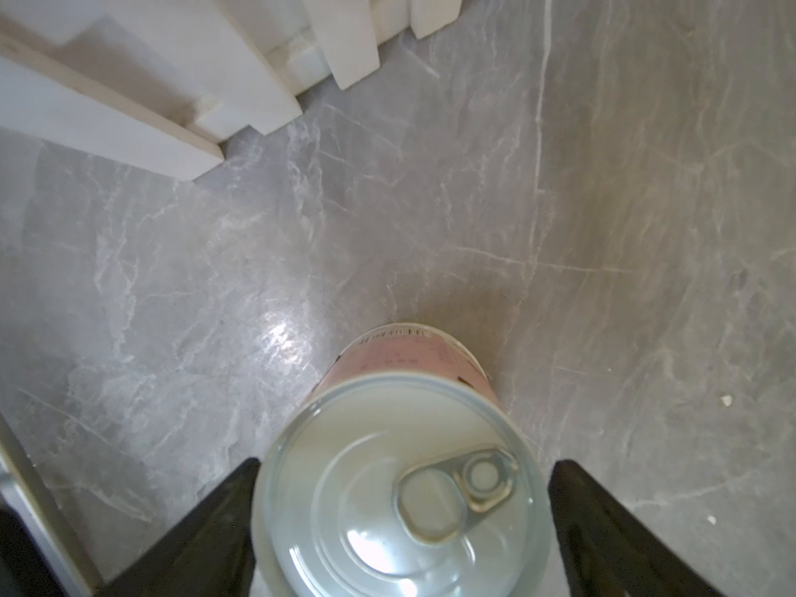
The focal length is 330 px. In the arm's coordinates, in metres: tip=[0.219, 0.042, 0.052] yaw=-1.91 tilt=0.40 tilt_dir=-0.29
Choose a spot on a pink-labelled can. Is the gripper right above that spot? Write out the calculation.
Pink-labelled can: pixel (405, 495)
Where the gripper would land: (404, 478)
Error right in the image ≈ 0.000 m
Error up in the image ≈ 0.002 m
Image right, in the arm's axes = (cos(yaw), sin(yaw)) = (cos(-1.91), sin(-1.91)) = (-0.333, -0.943)
Image up, in the arm's axes = (-sin(yaw), cos(yaw)) = (0.943, -0.333)
Move = error right × image right + error up × image up = 0.000 × (-0.333, -0.943) + 0.002 × (0.943, -0.333) = (0.002, -0.001) m
Goal = tip + move = (0.219, 0.042) + (0.002, -0.001) = (0.221, 0.041) m
Length of the move = √(0.002² + (-0.001)²) = 0.002 m
Lined up (within 0.02 m)? 0.002 < 0.02, so yes
